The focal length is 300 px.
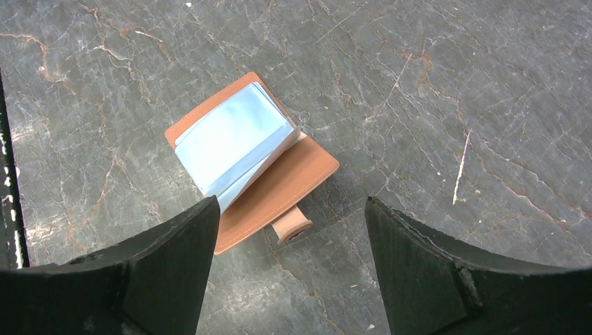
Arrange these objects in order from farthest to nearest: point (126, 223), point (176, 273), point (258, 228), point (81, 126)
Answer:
point (81, 126) > point (126, 223) > point (258, 228) > point (176, 273)

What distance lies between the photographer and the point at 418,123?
270 millimetres

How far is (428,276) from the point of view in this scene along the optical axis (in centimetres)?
8.0

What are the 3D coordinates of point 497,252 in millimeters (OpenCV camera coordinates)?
(164, 68, 242)

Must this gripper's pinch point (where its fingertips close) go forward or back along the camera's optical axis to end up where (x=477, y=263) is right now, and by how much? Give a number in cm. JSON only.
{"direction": "back", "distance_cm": 8.0}

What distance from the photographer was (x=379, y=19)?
11.58 inches

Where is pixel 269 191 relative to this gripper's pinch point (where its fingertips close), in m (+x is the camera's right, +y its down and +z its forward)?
(-0.016, 0.000, 0.065)

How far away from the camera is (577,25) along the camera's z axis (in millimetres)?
279

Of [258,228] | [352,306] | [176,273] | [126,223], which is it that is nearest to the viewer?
[176,273]

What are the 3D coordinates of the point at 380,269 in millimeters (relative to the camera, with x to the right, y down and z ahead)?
(36, 42, 126)

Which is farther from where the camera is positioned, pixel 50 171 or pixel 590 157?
pixel 50 171

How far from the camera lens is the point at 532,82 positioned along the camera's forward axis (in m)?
0.270

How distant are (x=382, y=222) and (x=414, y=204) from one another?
0.149 meters

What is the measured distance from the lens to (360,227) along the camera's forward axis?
0.833 ft

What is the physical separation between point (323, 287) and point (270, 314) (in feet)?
0.158

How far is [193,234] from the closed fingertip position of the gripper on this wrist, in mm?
53

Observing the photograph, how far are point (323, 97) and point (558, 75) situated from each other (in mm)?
212

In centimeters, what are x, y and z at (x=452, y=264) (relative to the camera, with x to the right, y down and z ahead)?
(3.6, 2.2, 6.9)

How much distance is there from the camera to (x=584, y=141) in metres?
0.256

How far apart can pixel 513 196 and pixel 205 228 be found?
254mm

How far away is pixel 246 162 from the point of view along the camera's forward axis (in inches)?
10.20

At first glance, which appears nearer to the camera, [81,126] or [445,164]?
[445,164]

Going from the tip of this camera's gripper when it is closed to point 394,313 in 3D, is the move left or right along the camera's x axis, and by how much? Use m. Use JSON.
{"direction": "right", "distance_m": 0.038}

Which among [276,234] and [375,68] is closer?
[276,234]

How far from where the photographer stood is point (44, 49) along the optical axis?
1.032 ft

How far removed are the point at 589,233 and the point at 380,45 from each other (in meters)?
0.235

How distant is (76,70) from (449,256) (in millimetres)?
370
